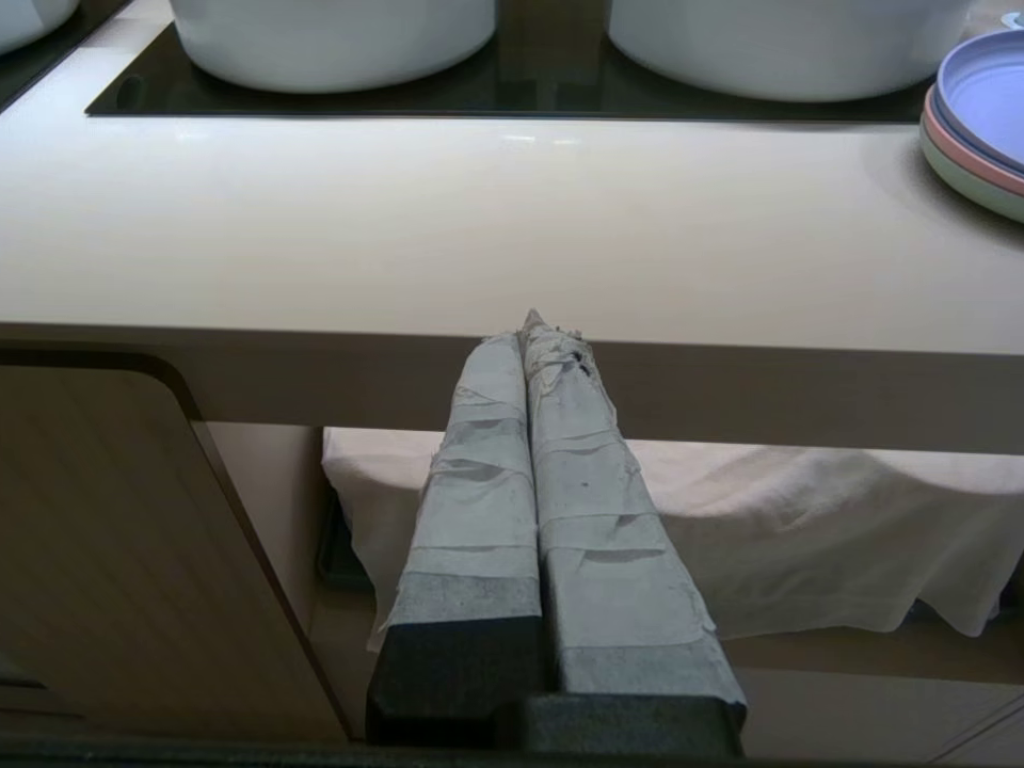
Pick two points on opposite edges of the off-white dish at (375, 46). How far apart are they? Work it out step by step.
Physical span ≈ 27.5 cm
Edge pixels: (185, 46), (481, 46)
Apparent span = 481 − 185 = 296 px
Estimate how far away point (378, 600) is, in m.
0.782
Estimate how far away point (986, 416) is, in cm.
40.2
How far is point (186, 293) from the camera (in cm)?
42.2
